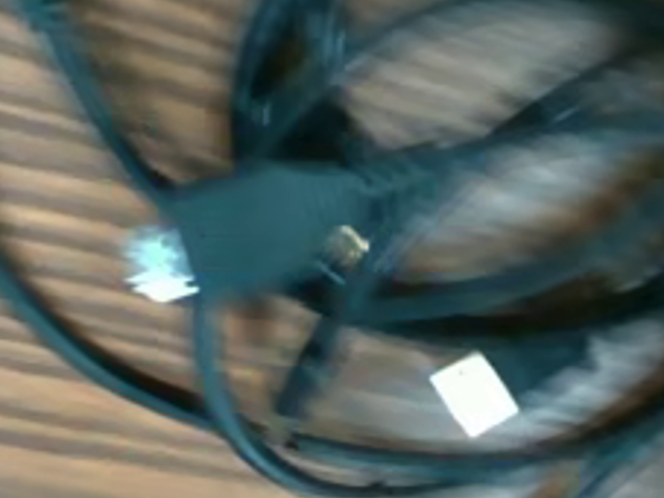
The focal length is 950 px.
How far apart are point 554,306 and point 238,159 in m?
0.079

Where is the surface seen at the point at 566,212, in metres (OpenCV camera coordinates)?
(0.047, -0.007, 0.192)

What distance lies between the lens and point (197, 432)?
0.217 m

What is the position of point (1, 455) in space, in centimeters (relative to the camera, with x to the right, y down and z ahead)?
(-7.5, 4.7, 21.4)

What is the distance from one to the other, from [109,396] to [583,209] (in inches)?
4.26

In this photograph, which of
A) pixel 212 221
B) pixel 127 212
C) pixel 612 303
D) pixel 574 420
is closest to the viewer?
pixel 212 221

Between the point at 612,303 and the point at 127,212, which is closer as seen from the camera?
the point at 127,212

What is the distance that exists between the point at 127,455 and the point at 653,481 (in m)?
0.134

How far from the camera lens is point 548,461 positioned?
0.238m

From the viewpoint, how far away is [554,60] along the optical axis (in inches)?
6.73

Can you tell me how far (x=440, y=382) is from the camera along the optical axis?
0.216 metres

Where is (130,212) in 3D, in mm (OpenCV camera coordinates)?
(-38, -7, 179)

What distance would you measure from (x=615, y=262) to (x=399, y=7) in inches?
3.00

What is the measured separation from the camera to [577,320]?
0.209 meters

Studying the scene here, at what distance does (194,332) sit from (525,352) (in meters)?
0.073

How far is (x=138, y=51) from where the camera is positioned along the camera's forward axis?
0.160 m

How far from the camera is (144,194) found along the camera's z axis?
0.175 m

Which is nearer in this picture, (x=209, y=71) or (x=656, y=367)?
(x=209, y=71)

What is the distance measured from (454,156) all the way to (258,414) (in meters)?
0.076

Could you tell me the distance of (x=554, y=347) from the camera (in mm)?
210

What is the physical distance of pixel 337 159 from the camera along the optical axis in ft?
0.576

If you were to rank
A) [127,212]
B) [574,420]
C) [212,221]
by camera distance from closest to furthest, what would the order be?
[212,221]
[127,212]
[574,420]

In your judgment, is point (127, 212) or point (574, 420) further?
point (574, 420)
